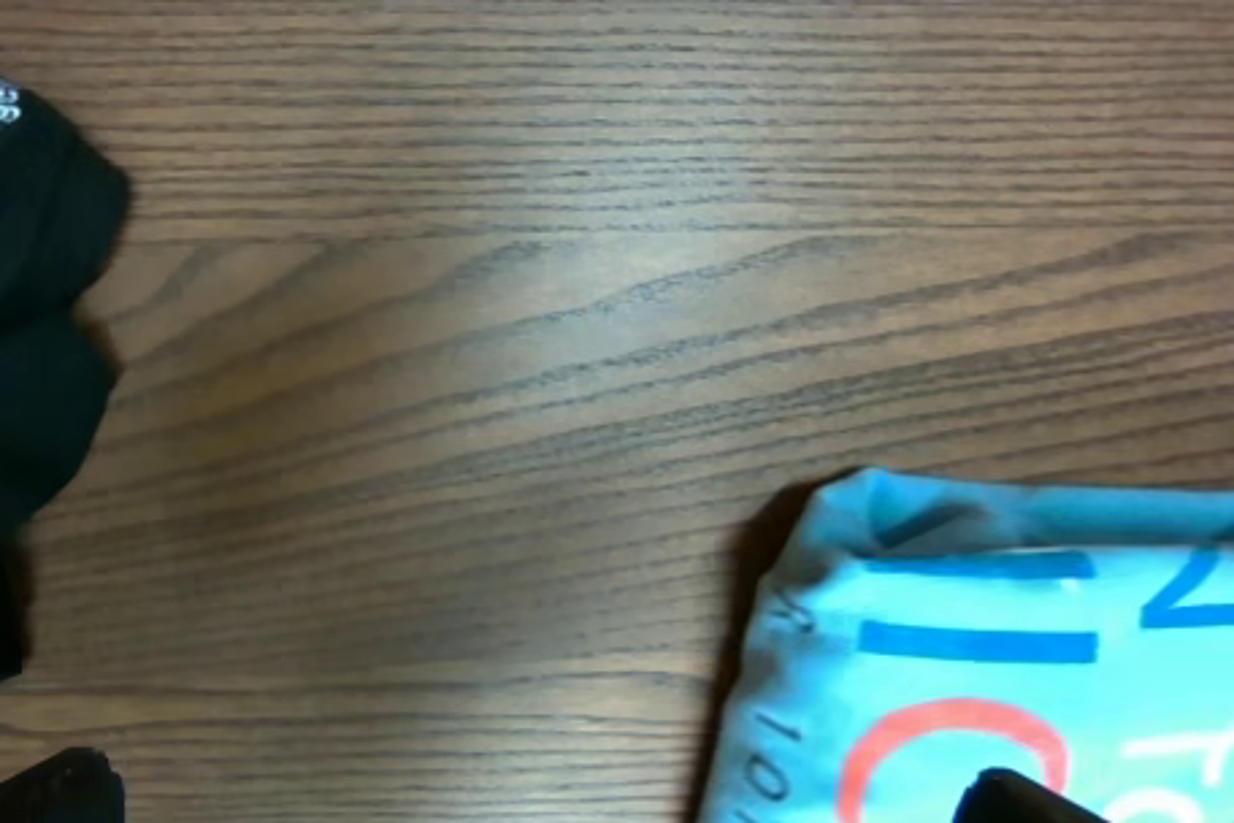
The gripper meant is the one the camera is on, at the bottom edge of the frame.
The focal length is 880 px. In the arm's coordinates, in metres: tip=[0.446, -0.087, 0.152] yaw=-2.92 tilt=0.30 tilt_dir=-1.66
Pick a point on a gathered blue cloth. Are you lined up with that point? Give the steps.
Gathered blue cloth: pixel (1121, 640)
Where the gripper would land: (488, 512)
Offset right in the image ≈ 0.149 m
Offset up in the image ≈ -0.020 m
Image right, in the arm's axes = (cos(yaw), sin(yaw)) = (cos(-2.92), sin(-2.92)) = (-0.976, -0.220)
Image up, in the arm's axes = (-sin(yaw), cos(yaw)) = (0.220, -0.976)
Move = offset right × image right + offset up × image up = 0.149 × (-0.976, -0.220) + (-0.020) × (0.220, -0.976) = (-0.150, -0.013) m
Target = tip + move = (0.446, -0.087) + (-0.150, -0.013) = (0.296, -0.100) m
Length of the move = √((-0.150)² + (-0.013)²) = 0.151 m
Lined up (within 0.02 m)? 0.151 ≥ 0.02, so no
